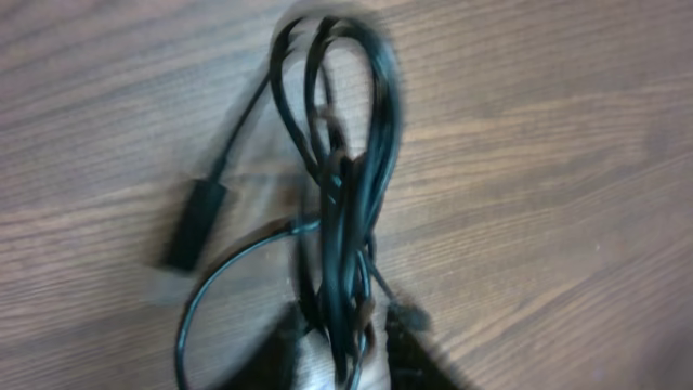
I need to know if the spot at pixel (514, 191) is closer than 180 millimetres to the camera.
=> nope
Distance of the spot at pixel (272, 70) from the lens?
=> The spot at pixel (272, 70) sits about 235 millimetres away.
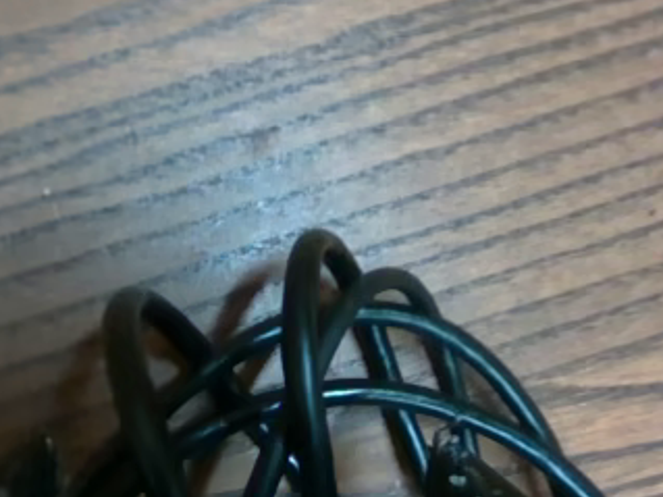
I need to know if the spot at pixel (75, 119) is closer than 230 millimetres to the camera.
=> yep
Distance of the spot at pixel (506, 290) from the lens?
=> The spot at pixel (506, 290) sits about 142 millimetres away.
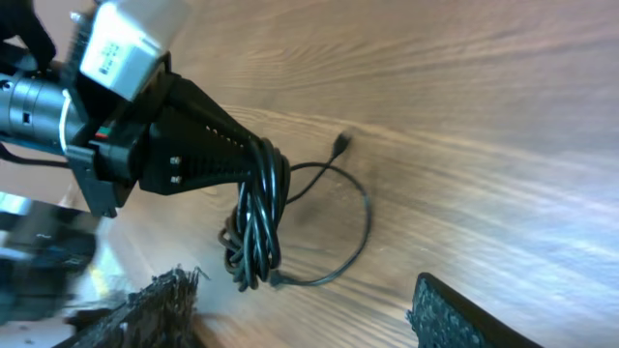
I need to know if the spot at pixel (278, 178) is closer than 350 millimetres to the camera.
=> yep
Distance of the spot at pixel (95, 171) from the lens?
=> The spot at pixel (95, 171) sits about 160 millimetres away.
